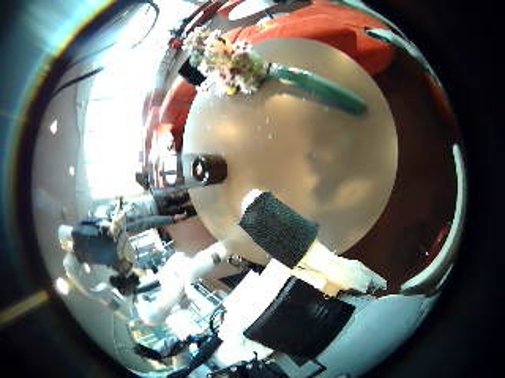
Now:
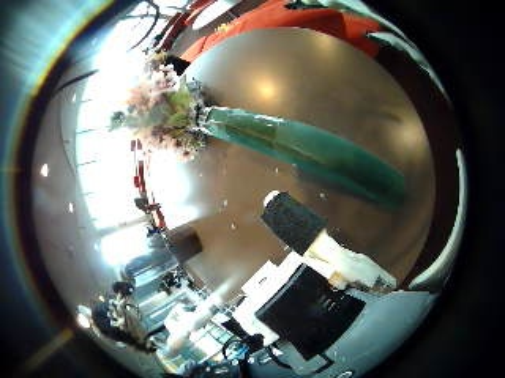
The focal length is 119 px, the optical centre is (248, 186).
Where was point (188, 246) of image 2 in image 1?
[218, 168]
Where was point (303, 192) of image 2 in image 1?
[317, 108]
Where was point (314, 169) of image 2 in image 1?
[322, 88]
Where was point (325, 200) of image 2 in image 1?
[328, 111]
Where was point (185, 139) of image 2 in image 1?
[249, 81]
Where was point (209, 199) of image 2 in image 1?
[252, 123]
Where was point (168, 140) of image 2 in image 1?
[238, 78]
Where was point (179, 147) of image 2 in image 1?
[244, 84]
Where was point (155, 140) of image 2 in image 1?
[228, 76]
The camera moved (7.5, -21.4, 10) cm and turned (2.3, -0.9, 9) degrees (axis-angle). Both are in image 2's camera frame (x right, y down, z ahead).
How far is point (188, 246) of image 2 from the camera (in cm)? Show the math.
In image 1: (218, 168)
Lens distortion: too large to triangulate
Estimated depth ~ 31.5 cm
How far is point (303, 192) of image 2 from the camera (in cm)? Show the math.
In image 1: (317, 108)
Lens distortion: too large to triangulate
Estimated depth ~ 13.7 cm
